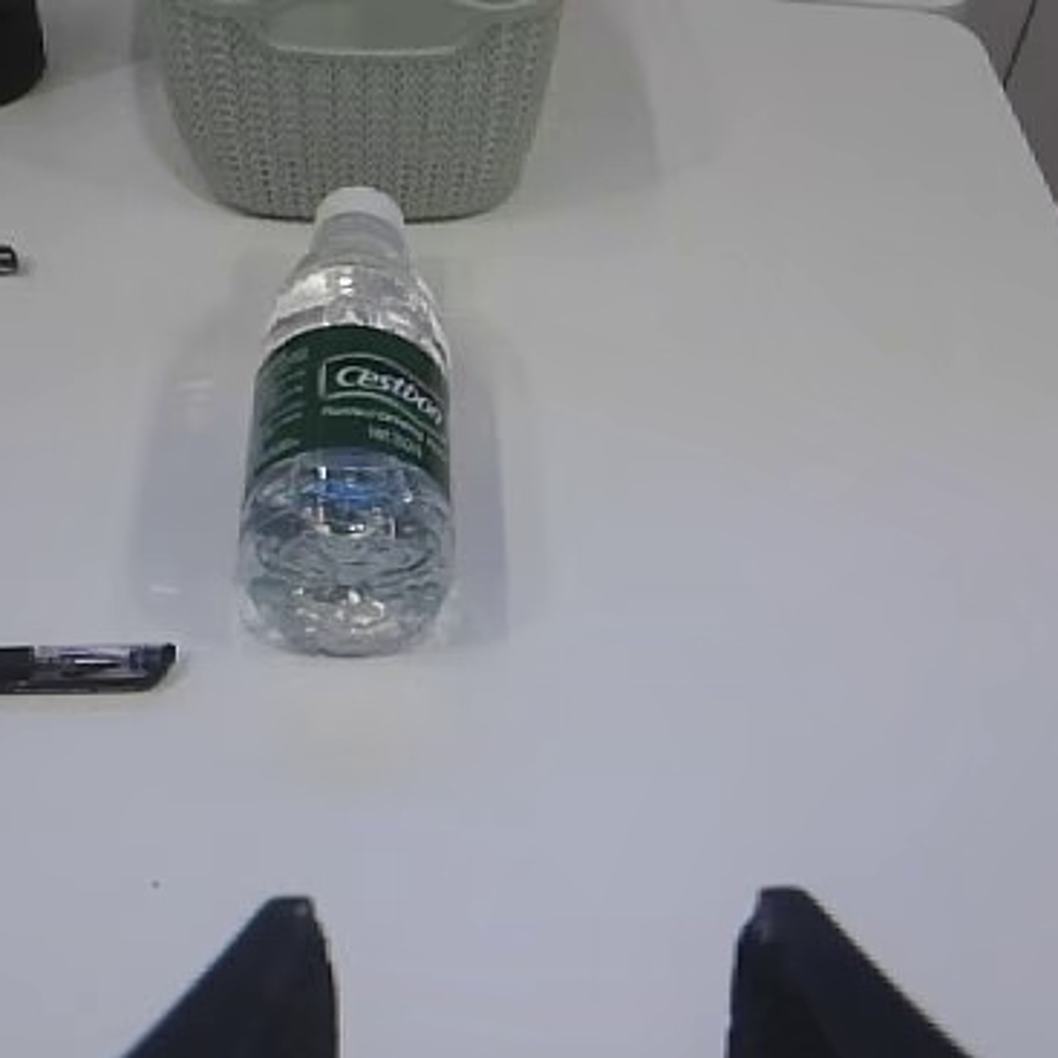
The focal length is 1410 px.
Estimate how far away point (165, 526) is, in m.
0.442
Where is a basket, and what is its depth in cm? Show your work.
Location: (358, 99)
Edges: (168, 110), (540, 110)
Apparent span = 540 - 168 = 372 px
Physical span ≈ 13.5 cm
Depth = focal length · physical span / apparent span = 1410 · 13.5 / 372 = 51.2 cm
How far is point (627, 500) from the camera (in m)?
0.467
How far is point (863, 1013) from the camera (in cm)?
9.4
